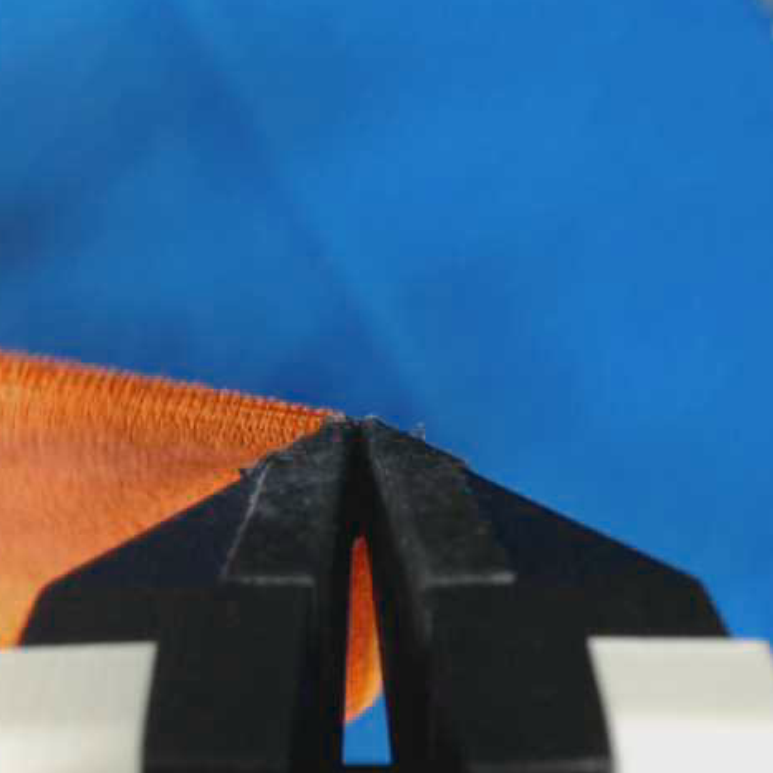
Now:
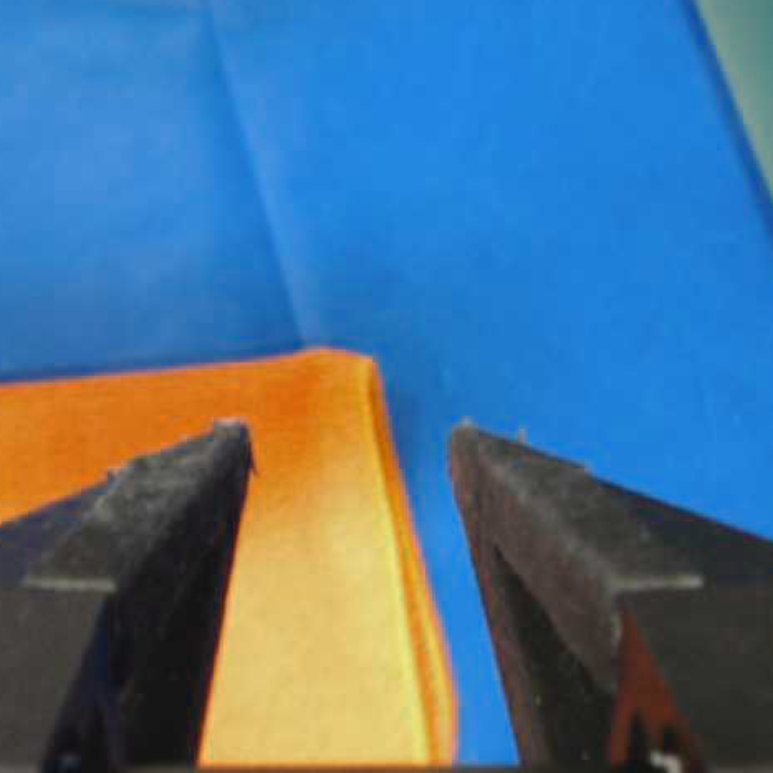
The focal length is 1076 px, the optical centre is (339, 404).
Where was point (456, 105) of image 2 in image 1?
out of view
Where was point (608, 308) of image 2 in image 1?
out of view
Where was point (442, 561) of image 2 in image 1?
[340, 187]
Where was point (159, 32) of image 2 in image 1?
out of view
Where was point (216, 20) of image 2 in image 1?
out of view
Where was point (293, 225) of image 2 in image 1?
out of view
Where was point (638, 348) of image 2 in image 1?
out of view
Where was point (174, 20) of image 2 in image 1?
out of view
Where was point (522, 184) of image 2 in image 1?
out of view
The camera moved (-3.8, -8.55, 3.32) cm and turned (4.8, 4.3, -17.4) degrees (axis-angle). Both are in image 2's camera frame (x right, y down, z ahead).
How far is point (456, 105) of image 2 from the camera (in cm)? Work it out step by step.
In image 1: out of view, so can't triangulate
Depth by eye ≈ 35.8 cm
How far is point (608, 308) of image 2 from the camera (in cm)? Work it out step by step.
In image 1: out of view, so can't triangulate
Depth by eye ≈ 34.5 cm
